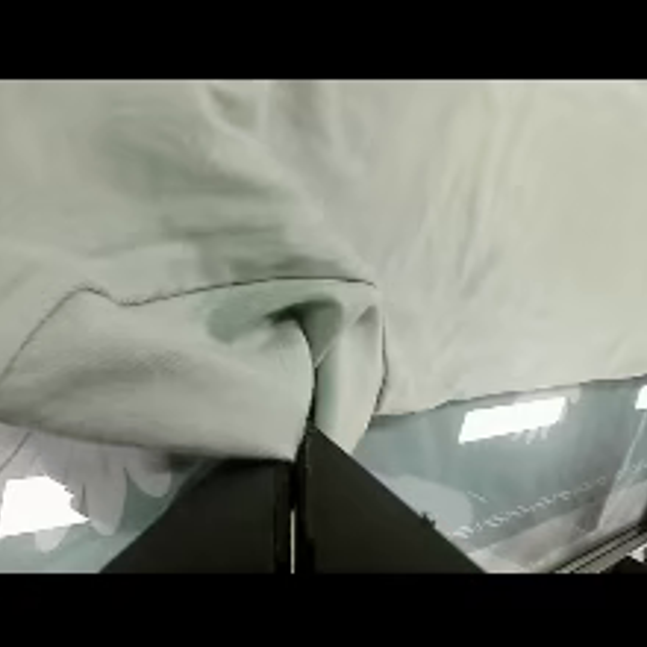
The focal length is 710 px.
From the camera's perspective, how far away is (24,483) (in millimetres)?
197

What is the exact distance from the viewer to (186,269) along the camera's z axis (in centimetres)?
20.7

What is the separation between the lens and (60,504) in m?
0.207

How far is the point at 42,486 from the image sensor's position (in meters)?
0.201
